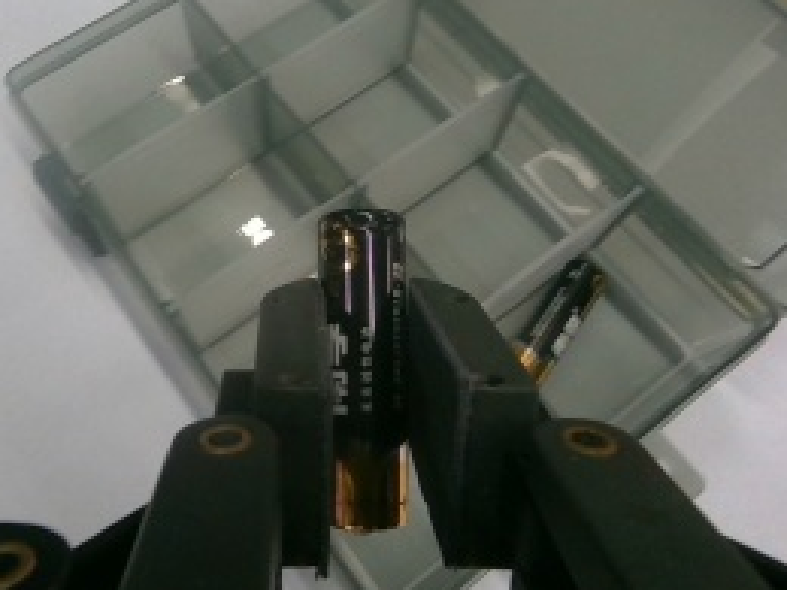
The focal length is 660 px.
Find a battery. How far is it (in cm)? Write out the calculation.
Pixel: (361, 231)
Edge pixels: (361, 210), (365, 530)
Size in the image = sqrt((365 - 361)**2 + (530 - 210)**2) = 320 px
Real size ~ 4.5 cm
Distance = focal length * real size / size in the image = 660 * 4.5 / 320 = 9.3 cm
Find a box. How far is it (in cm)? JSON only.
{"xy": [691, 131], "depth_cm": 23.2}
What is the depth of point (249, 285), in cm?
19.4
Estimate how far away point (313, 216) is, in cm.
18.5
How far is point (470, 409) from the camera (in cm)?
7.0
